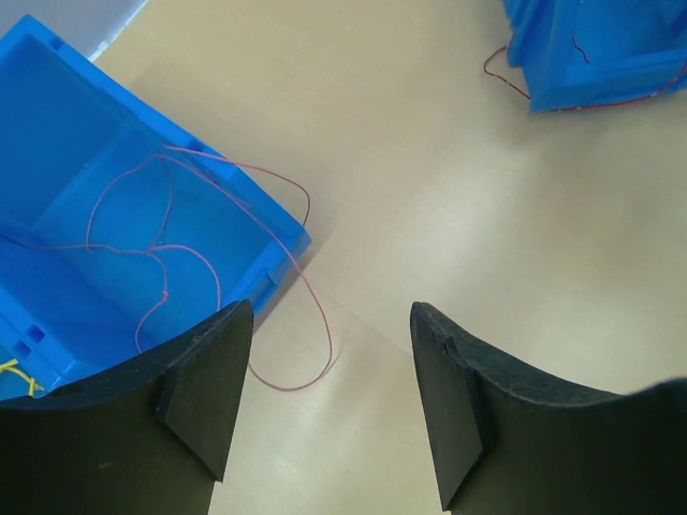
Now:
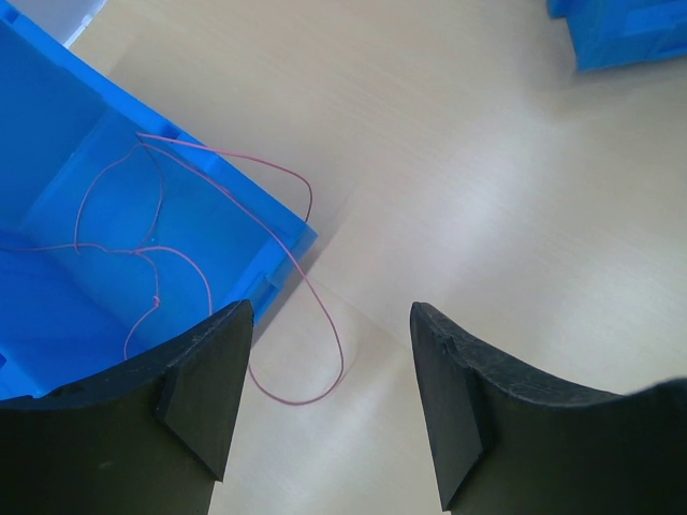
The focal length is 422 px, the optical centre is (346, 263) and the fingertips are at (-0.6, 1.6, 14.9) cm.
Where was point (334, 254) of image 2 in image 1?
[326, 257]
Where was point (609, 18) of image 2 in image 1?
[552, 72]
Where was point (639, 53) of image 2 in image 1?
[577, 99]
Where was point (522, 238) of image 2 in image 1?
[492, 253]
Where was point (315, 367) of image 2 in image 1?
[306, 357]
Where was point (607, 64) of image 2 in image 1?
[552, 107]
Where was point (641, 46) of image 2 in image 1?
[578, 94]
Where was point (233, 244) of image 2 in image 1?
[235, 246]
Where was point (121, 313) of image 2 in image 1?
[129, 307]
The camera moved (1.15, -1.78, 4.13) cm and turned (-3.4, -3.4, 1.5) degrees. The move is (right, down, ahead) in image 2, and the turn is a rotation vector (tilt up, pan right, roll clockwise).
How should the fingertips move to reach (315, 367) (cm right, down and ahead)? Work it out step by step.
Match in image 1: (306, 357)
Lens distortion: small
With the camera's turn undone = (306, 357) rotated by (3.4, 3.4, -1.5) degrees = (334, 331)
Disparity in y = 331 − 367 = -36 px
Pixels from centre = 331 − 263 = 68 px
Depth = (focal length × move down − pixels from centre × move ahead) ÷ disparity = (422 × (-1.78) − 68 × 4.13) ÷ (-36) = (-751.16 − 280.84) ÷ (-36) = -1032 ÷ (-36) = 28.7 cm
Right of the camera = (x − centre x) × depth ÷ focal length = (315 − 346) × 28.7 ÷ 422 = -2.1 cm
Down from the camera = (y − centre y) × depth ÷ focal length = (367 − 263) × 28.7 ÷ 422 = 7.1 cm
From the fingertips = (right, down, depth) − fingertips = (-2.1, 7.1, 28.7) − (-0.6, 1.6, 14.9) = (-1.5, 5.5, 13.8) cm
Between the fingers? no
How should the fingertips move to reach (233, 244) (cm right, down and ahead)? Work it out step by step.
Match in image 1: (235, 246)
Lens distortion: small
With the camera's turn undone = (235, 246) rotated by (3.4, 3.4, -1.5) degrees = (260, 224)
Disparity in x = 260 − 233 = 27 px
Pixels from centre = 260 − 346 = -86 px
Depth = (focal length × move right − pixels from centre × move ahead) ÷ disparity = (422 × 1.15 − (-86) × 4.13) ÷ 27 = (485.3 − (-355.18)) ÷ 27 = 840.48 ÷ 27 = 31.1 cm
Right of the camera = (x − centre x) × depth ÷ focal length = (233 − 346) × 31.1 ÷ 422 = -8.3 cm
Down from the camera = (y − centre y) × depth ÷ focal length = (244 − 263) × 31.1 ÷ 422 = -1.4 cm
From the fingertips = (right, down, depth) − fingertips = (-8.3, -1.4, 31.1) − (-0.6, 1.6, 14.9) = (-7.7, -3.0, 16.2) cm
Between the fingers? no
